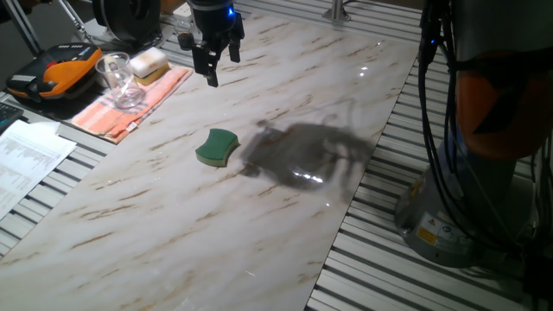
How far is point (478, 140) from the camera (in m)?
0.511
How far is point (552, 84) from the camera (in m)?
0.456
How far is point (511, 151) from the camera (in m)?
0.495
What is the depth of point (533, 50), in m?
0.445
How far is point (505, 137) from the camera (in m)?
0.487
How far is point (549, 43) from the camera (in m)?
0.442
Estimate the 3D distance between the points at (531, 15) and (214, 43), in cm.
50.9
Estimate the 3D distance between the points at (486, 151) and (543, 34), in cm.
14.9
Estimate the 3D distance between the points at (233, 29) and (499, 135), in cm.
55.4
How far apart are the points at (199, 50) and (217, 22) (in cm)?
5.9
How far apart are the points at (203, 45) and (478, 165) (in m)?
0.494
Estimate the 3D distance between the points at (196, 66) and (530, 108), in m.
0.544
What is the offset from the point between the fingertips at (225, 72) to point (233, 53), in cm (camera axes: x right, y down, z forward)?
1.7, -4.3, 1.1
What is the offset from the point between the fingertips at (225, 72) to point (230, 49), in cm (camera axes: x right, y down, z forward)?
1.0, -4.9, 0.8
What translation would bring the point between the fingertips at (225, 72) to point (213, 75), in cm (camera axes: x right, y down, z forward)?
-1.5, 1.8, -5.2
